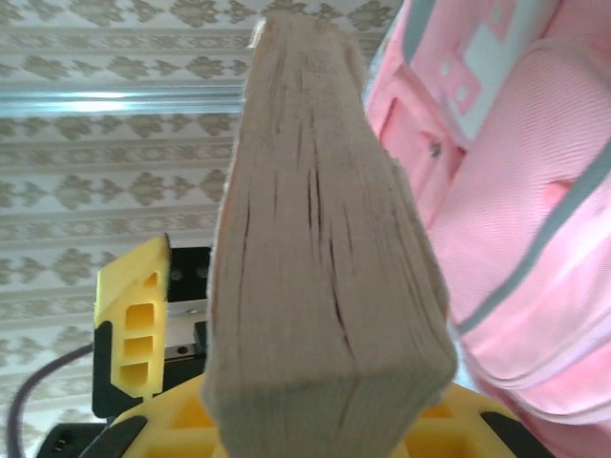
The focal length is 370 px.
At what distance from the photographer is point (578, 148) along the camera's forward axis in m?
0.18

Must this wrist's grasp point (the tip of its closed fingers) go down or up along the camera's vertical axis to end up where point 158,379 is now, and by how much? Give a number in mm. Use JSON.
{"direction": "down", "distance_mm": 28}

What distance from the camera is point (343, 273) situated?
54 mm

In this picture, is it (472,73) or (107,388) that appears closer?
(107,388)

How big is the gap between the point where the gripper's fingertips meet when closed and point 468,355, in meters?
0.26

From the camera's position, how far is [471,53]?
0.28 metres

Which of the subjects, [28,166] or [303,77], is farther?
[28,166]

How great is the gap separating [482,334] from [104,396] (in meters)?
0.26

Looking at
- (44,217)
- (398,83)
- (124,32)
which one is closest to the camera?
(398,83)

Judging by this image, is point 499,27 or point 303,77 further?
point 499,27

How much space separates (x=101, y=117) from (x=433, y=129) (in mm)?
675

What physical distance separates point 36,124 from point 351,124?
855 mm

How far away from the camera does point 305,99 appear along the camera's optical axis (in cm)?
7.7

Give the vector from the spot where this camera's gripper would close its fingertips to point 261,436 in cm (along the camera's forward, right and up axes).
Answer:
(-4.5, -0.7, 0.8)

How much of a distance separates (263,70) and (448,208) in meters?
0.27

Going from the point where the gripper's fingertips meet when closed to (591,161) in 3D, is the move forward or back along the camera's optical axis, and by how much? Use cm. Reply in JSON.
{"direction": "forward", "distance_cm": 7.9}

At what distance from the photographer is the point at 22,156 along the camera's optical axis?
0.70m

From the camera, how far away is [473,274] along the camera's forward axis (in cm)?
28.7

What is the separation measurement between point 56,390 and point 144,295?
639 millimetres

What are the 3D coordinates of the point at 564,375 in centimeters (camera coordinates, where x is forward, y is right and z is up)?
(21.5, 15.0, -8.6)

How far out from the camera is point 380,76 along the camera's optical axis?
16.50 inches

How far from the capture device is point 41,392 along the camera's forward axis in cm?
61.0

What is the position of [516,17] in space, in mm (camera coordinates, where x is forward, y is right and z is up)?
(230, 130, 132)

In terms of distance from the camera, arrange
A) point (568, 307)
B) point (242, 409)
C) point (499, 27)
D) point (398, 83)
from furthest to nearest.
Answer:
point (398, 83) → point (499, 27) → point (568, 307) → point (242, 409)

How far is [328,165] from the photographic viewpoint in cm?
6.6

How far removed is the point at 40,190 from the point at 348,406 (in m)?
0.83

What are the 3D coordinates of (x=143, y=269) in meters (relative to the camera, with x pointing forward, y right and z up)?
(0.141, -0.062, -0.015)
